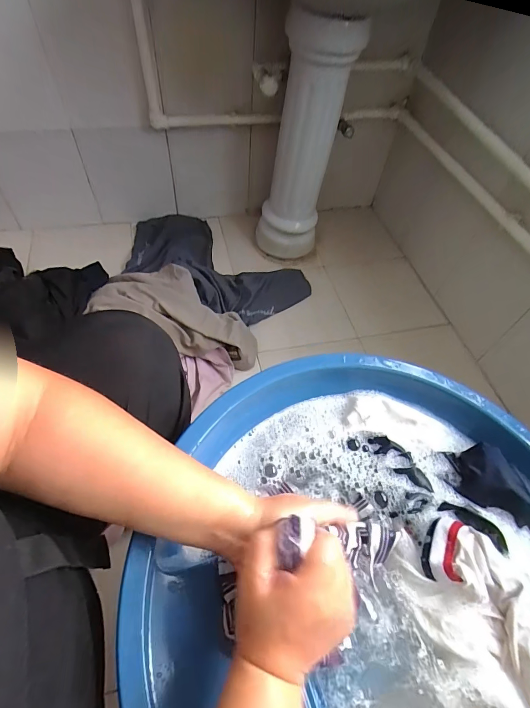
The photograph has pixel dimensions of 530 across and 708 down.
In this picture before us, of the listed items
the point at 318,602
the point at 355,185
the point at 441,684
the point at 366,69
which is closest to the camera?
the point at 318,602

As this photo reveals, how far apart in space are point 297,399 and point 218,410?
0.12 meters

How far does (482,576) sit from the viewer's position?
368 millimetres

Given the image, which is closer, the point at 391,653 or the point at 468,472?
the point at 391,653

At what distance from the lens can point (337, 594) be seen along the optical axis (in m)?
0.25

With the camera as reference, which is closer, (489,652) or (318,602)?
(318,602)

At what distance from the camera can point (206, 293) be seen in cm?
103.3

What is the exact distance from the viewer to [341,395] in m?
0.50

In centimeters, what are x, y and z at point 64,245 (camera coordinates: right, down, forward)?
(-69.0, -37.2, 125.3)

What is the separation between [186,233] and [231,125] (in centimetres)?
33.8

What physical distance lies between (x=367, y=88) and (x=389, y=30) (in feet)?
0.60

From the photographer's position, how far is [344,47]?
0.80m

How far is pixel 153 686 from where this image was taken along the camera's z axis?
280mm

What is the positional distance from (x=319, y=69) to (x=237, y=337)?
0.61 metres

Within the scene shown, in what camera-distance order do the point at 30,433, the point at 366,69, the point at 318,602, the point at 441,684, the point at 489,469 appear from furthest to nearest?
1. the point at 366,69
2. the point at 489,469
3. the point at 441,684
4. the point at 30,433
5. the point at 318,602

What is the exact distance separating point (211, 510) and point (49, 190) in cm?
122.6

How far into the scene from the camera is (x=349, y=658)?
33.9 centimetres

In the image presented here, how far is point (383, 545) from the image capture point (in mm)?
402

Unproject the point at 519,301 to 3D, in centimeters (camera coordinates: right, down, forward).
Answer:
(60.6, -12.5, 87.9)

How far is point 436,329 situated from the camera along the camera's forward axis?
1095mm

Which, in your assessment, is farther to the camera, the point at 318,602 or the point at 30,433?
the point at 30,433

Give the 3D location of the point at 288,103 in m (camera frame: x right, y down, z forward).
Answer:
(0.059, -0.622, 0.916)

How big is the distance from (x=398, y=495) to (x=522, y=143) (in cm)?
83.3
